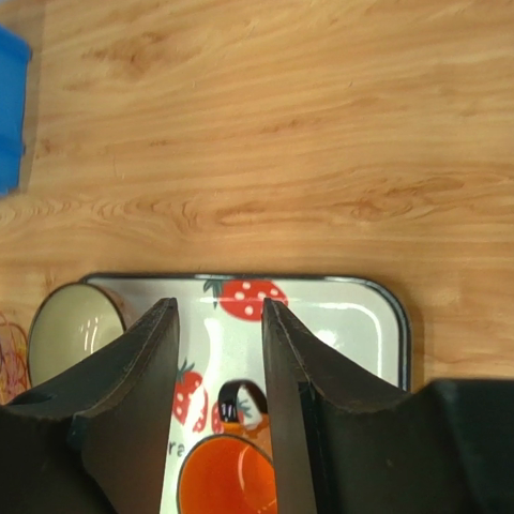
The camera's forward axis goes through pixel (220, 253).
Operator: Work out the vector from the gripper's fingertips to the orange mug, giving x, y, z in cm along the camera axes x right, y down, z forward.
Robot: [0.6, 16.0, 21.1]
